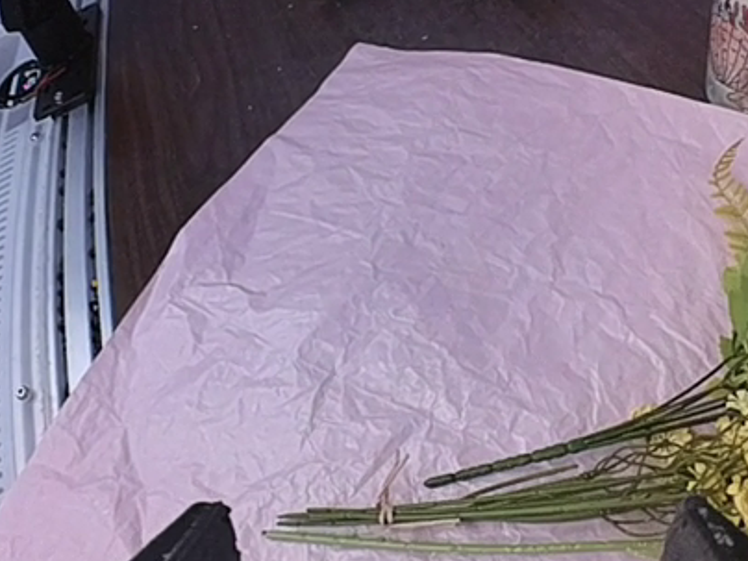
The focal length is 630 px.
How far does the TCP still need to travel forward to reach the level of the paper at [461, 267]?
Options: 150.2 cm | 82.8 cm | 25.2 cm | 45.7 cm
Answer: 25.2 cm
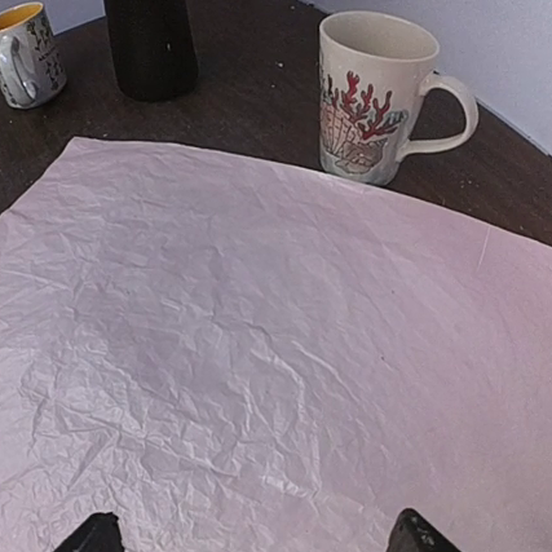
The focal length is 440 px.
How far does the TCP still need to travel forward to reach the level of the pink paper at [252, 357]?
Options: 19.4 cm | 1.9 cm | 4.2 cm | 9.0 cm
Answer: 19.4 cm
